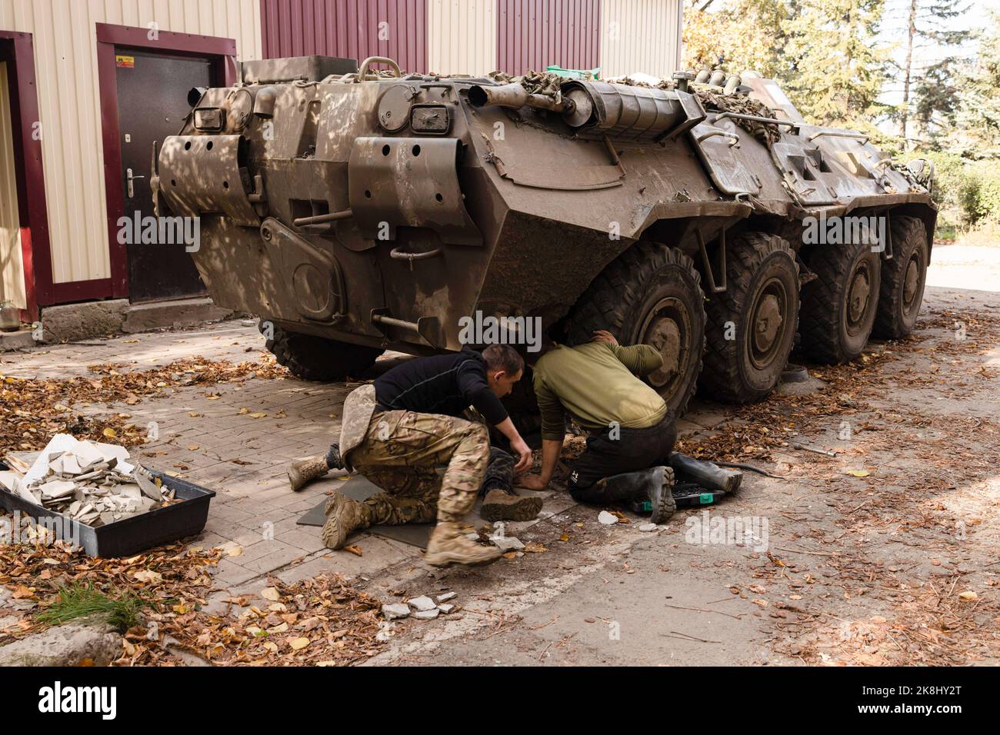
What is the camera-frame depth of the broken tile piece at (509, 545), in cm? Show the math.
Edges: (490, 538), (524, 547)
Real size parallel to the image plane ~ 18.3 cm
Size in pixels = sqrt((524 - 490)**2 + (547 - 538)**2) = 35 px
Focal length ~ 1010 px
Depth = focal length * real size / size in pixels = 1010 * 18.3 / 35 = 528.1 cm
